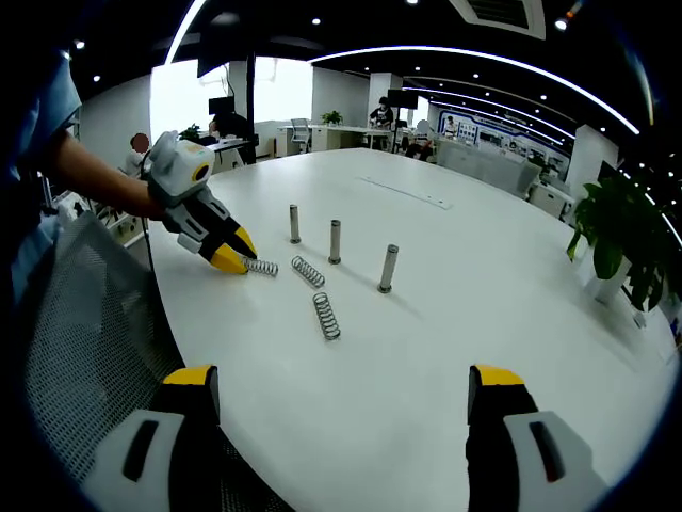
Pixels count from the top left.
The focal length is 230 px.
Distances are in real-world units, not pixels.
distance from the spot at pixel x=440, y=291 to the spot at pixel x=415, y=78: 689 centimetres.
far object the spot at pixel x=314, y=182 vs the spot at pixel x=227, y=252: The spot at pixel x=314, y=182.
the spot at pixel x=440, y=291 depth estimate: 26 centimetres.
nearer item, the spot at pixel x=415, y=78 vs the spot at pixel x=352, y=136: The spot at pixel x=352, y=136.
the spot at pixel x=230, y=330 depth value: 20 centimetres.
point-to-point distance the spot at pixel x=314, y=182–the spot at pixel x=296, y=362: 51 centimetres.
